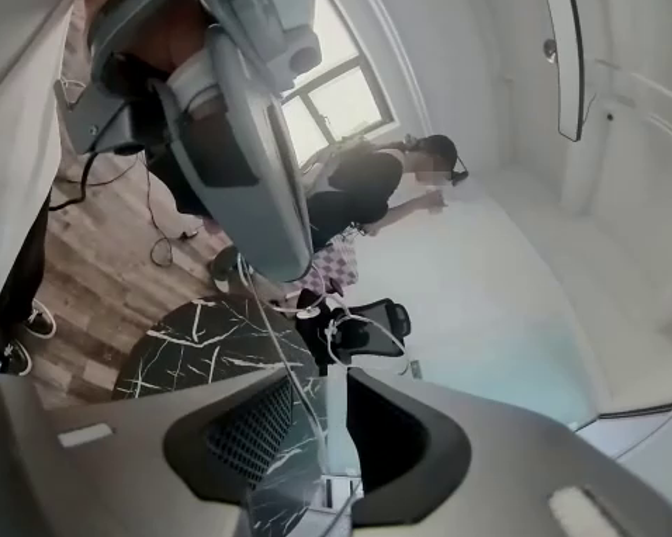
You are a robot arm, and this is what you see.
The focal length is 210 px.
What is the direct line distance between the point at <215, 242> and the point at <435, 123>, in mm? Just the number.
2909

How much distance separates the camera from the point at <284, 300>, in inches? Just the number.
84.7

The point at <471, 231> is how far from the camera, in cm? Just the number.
221.8

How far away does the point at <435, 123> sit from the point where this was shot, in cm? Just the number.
230.9

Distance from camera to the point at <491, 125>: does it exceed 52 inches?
Yep.

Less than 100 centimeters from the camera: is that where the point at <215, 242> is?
Nope.

